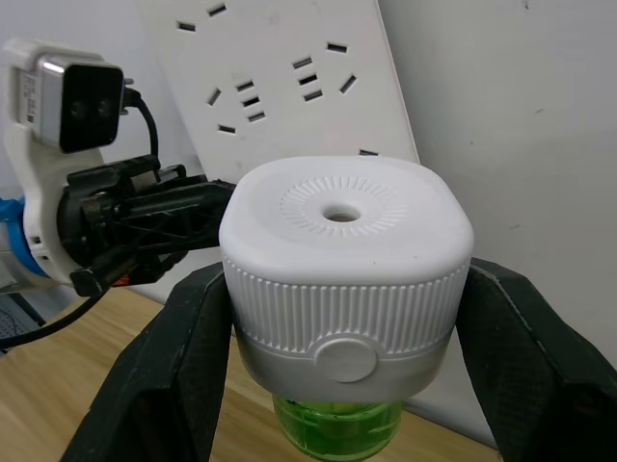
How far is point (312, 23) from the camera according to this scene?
0.136 metres

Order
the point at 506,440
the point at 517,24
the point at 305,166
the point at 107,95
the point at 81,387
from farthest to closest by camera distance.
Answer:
the point at 81,387 > the point at 107,95 > the point at 517,24 > the point at 305,166 > the point at 506,440

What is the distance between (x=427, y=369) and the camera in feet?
0.271

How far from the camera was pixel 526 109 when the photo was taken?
155mm

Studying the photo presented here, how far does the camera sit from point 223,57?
144 mm

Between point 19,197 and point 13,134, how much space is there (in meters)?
0.037

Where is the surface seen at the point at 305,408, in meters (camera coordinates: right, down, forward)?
(-0.001, 0.043, 0.090)

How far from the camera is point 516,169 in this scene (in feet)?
0.564

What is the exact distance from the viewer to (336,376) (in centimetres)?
8.0

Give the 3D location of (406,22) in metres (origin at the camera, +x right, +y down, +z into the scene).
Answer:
(0.042, -0.089, 0.159)

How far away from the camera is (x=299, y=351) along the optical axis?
78 mm

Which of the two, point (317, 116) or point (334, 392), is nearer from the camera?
point (334, 392)

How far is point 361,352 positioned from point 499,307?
0.095ft

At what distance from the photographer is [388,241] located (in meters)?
0.075

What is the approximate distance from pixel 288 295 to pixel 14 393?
21.00 inches

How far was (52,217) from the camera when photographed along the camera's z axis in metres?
0.174

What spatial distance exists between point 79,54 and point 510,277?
19.6 centimetres

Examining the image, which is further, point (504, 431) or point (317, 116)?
point (317, 116)

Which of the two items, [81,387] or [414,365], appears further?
[81,387]

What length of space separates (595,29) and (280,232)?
0.453 ft

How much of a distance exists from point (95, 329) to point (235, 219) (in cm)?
51.5

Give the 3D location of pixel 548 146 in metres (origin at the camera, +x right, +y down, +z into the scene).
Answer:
(0.103, -0.036, 0.159)

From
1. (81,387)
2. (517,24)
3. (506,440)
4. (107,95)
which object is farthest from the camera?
(81,387)
